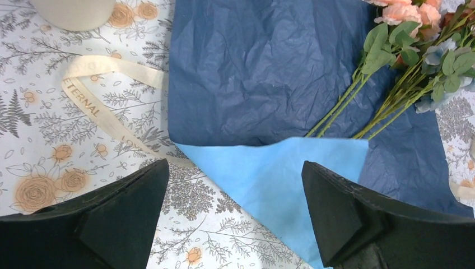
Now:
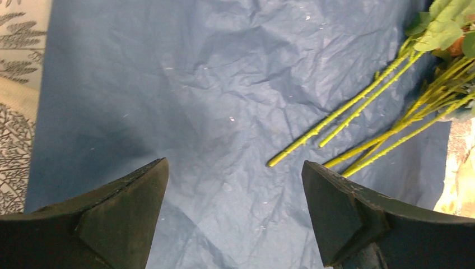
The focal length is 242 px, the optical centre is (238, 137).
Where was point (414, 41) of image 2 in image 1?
[361, 69]
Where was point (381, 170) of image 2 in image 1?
[367, 159]
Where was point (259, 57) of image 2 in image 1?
[252, 112]
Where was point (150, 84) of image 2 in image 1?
[202, 140]
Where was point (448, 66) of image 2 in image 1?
[403, 74]
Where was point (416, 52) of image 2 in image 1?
[365, 75]
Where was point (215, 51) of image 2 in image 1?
[229, 117]
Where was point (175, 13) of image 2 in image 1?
[207, 106]
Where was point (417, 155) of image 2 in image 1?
[405, 143]
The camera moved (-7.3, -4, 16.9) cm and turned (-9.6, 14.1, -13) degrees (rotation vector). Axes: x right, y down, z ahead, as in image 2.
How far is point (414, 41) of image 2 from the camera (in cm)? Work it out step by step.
Match in image 1: (361, 69)
Lens distortion: small
Corrected for the turn = (361, 69) rotated by (9.6, -14.1, 13) degrees = (313, 54)
Disparity in x = 313 - 414 = -101 px
Pixels from centre = 313 - 238 = 75 px
Depth = (focal length * move right - pixels from centre * move ahead) / disparity = (242 * (-7.3) - 75 * 16.9) / (-101) = (-1766.6 - 1267.5) / (-101) = -3034.1 / (-101) = 30.0 cm
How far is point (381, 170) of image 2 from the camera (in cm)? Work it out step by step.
Match in image 1: (367, 159)
Lens distortion: small
Corrected for the turn = (367, 159) rotated by (9.6, -14.1, 13) degrees = (295, 138)
Disparity in x = 295 - 381 = -86 px
Pixels from centre = 295 - 238 = 57 px
Depth = (focal length * move right - pixels from centre * move ahead) / disparity = (242 * (-7.3) - 57 * 16.9) / (-86) = (-1766.6 - 963.3) / (-86) = -2729.9 / (-86) = 31.7 cm
